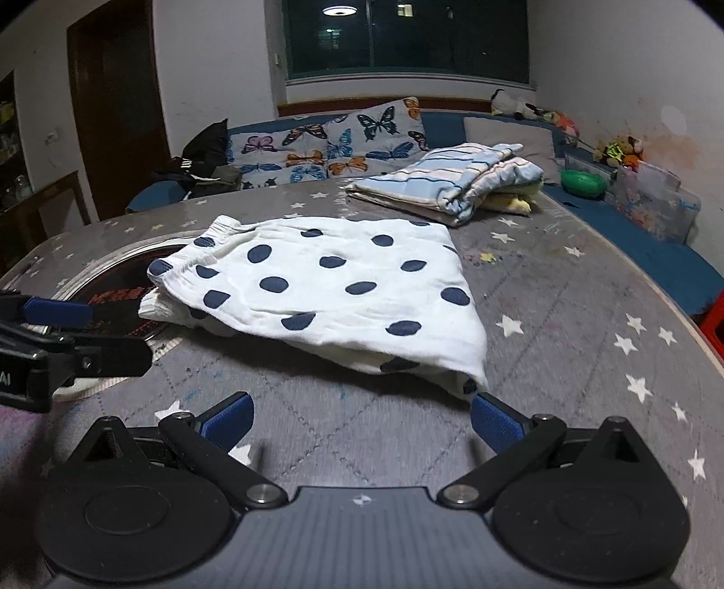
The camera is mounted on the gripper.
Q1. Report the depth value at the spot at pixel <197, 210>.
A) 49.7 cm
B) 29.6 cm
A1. A) 49.7 cm

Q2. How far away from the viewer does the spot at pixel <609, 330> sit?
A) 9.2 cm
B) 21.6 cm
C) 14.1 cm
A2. B) 21.6 cm

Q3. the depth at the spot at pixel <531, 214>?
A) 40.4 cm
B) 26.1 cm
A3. A) 40.4 cm

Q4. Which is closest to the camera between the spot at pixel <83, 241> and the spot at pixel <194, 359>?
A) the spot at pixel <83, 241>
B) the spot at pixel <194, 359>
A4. B) the spot at pixel <194, 359>

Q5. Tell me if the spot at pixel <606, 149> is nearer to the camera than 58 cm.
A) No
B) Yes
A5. A) No

